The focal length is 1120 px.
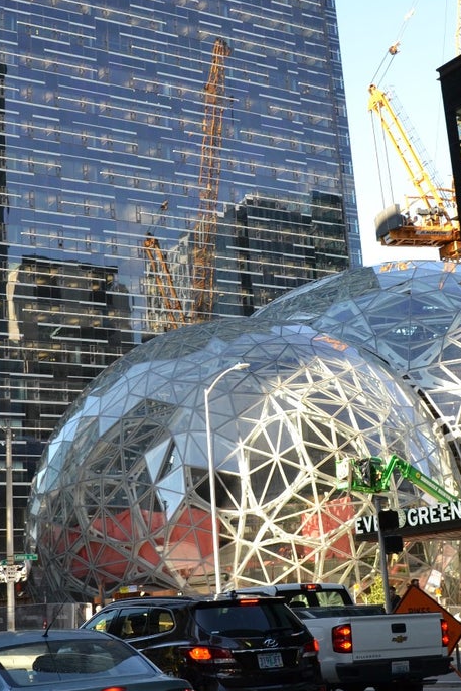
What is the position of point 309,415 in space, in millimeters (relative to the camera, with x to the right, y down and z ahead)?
(2676, 2393, 38284)

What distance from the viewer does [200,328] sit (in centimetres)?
4555

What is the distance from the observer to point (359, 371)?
135ft

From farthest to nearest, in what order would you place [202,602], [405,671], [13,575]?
[13,575], [405,671], [202,602]

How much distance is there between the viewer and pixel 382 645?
53.3ft

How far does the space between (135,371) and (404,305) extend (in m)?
13.1

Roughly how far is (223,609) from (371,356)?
1228 inches

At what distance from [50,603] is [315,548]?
32.3 ft

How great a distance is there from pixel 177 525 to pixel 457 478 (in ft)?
35.1

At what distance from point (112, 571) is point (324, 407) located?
9471 mm

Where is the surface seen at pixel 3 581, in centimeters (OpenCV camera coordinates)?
(-1389, 1447, 6839)

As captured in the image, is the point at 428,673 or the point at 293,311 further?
the point at 293,311

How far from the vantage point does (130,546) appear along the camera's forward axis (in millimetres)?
38421

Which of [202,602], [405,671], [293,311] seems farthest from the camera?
[293,311]

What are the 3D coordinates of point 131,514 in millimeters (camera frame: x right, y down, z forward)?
(-3415, 5813, 38556)

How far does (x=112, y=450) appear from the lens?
1575 inches

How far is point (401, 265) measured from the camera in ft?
179

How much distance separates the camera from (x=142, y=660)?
8720mm

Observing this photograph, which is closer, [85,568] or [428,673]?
[428,673]

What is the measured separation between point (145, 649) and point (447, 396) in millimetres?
31182

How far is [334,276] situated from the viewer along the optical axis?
62047 mm

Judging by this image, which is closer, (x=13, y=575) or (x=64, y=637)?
(x=64, y=637)

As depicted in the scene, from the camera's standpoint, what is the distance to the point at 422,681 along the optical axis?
16.8m
